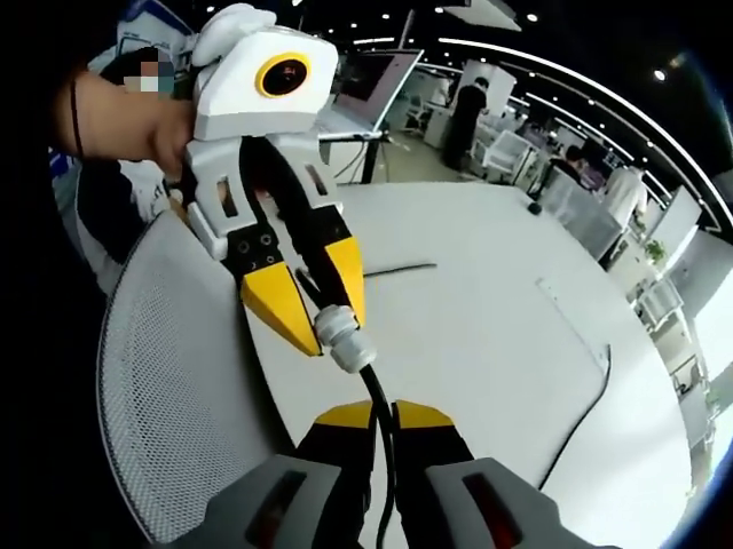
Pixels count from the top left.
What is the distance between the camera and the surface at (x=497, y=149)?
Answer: I'd estimate 217.0 centimeters.
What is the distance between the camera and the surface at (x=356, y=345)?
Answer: I'd estimate 10.8 centimeters.
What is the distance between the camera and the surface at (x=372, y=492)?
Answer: I'd estimate 18.8 centimeters.
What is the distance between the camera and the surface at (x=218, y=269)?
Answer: I'd estimate 30.4 centimeters.
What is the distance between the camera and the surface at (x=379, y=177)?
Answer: I'd estimate 231.9 centimeters.
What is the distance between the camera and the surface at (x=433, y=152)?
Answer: I'd estimate 343.4 centimeters.
